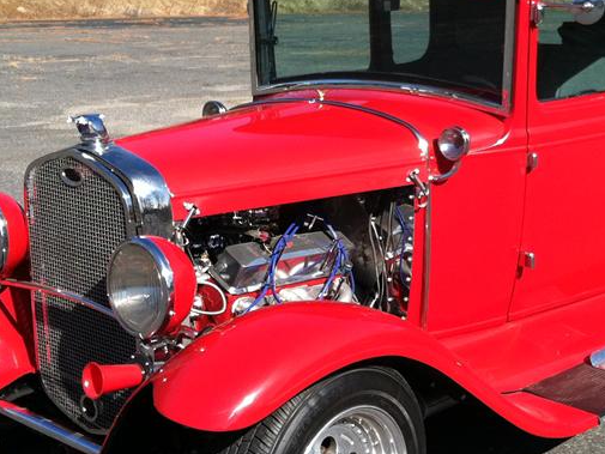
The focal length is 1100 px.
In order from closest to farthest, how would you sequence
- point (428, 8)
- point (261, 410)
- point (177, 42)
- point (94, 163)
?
point (261, 410) < point (94, 163) < point (428, 8) < point (177, 42)

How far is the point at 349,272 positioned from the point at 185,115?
10.1 metres

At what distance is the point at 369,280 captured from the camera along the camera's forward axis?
3892 millimetres

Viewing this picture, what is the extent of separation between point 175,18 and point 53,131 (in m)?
23.4

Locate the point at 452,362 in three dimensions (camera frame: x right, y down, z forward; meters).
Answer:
(0.47, 0.43, 3.44)

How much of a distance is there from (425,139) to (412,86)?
479mm

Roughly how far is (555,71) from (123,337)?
1.90 meters

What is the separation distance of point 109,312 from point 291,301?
1.90ft

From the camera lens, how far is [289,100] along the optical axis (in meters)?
4.39

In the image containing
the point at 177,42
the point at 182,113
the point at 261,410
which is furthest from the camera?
the point at 177,42

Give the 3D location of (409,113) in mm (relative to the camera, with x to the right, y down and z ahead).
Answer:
(388, -413, 3982)

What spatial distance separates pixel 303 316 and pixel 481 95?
127 cm

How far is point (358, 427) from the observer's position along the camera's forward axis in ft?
11.0

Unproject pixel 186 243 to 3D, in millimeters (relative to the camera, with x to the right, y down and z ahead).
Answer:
(-369, 54, 3520)

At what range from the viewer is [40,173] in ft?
12.5

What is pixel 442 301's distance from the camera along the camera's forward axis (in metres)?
3.97

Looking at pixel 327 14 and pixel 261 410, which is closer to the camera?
pixel 261 410

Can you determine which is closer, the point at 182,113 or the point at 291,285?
the point at 291,285

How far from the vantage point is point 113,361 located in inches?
144

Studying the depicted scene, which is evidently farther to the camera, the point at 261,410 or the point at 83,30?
the point at 83,30

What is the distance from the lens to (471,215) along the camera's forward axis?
3.93 m

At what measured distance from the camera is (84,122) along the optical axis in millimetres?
3541

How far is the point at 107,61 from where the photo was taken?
20568 mm
